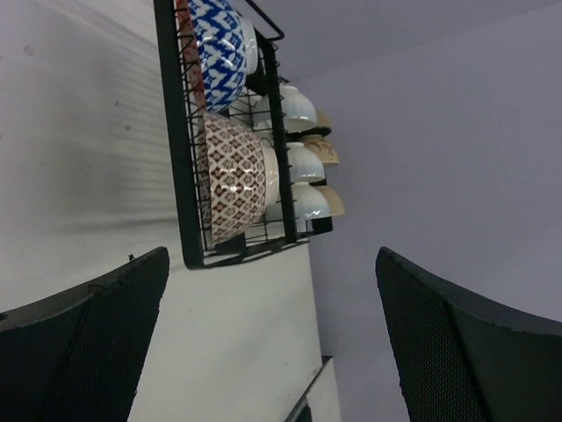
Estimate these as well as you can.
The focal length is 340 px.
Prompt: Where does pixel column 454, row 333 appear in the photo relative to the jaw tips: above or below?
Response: Below

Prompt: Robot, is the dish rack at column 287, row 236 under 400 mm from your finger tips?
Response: Yes

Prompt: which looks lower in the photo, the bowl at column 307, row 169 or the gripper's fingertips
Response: The gripper's fingertips

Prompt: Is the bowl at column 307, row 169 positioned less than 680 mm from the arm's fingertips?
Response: Yes

